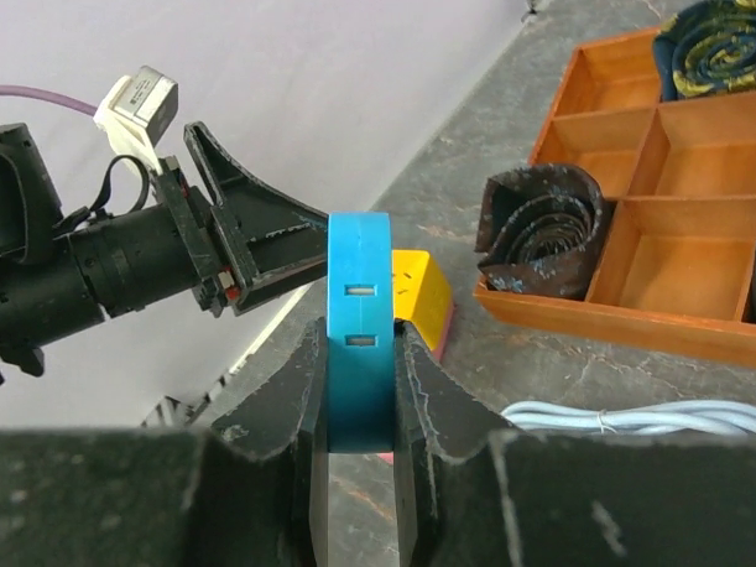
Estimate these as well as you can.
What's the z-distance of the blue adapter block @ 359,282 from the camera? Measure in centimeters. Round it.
13
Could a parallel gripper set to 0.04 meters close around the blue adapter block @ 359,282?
yes
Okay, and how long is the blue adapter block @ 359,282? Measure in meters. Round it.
0.06
